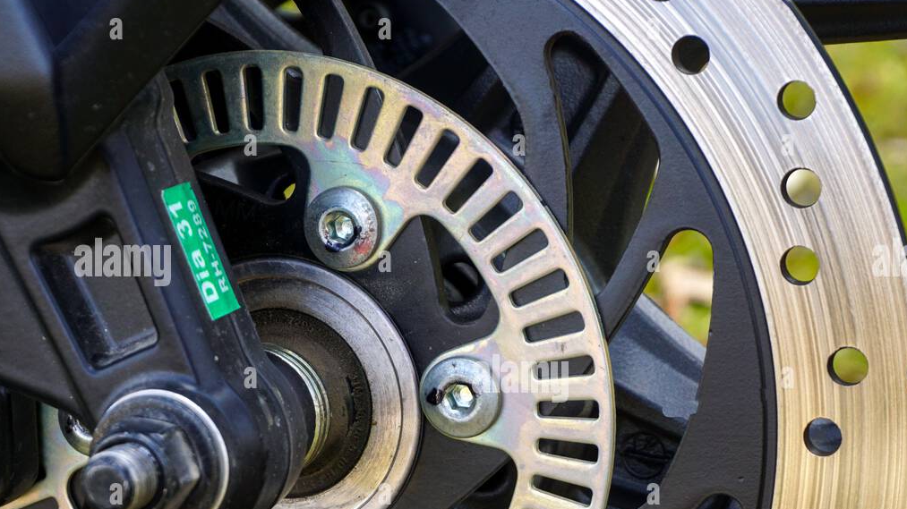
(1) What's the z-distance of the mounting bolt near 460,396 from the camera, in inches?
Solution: 19.6 in
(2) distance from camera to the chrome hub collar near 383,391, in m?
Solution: 0.505 m
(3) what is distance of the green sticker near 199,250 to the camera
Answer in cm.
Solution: 48.3 cm
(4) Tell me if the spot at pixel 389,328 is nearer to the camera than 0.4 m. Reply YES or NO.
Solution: NO
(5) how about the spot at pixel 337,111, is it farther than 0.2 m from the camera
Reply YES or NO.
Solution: YES
